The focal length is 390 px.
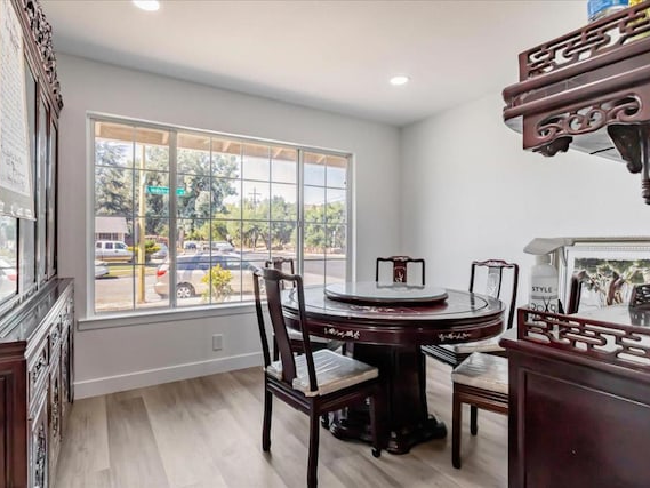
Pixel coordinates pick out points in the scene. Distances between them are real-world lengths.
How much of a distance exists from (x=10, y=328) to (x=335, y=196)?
343 centimetres

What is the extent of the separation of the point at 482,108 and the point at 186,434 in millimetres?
3689

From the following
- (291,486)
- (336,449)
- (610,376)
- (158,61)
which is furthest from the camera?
(158,61)

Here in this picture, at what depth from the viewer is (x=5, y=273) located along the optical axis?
55.8 inches

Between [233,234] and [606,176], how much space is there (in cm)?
309

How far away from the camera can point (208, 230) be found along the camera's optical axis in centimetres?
359

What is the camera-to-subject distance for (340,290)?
2.59 m

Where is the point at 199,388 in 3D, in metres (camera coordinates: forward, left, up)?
(3.16, 1.03, -1.18)

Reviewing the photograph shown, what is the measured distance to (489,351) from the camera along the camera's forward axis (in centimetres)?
247

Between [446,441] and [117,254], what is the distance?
2824 millimetres

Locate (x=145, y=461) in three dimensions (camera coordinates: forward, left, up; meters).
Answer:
(2.12, 0.99, -1.20)

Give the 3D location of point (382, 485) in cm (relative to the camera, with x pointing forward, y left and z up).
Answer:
(193, -28, -120)

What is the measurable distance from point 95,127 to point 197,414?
2.38 metres

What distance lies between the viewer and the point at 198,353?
3.45 m

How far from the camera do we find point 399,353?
229cm

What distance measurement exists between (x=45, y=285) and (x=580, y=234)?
370 centimetres

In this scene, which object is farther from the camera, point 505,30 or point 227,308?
point 227,308

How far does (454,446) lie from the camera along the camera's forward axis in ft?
6.76

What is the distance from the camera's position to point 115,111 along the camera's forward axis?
3077 mm

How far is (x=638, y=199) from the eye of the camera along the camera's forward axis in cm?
264

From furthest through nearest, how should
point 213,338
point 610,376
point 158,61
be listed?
1. point 213,338
2. point 158,61
3. point 610,376

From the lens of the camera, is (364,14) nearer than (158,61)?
Yes

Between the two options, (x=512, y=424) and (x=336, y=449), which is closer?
(x=512, y=424)
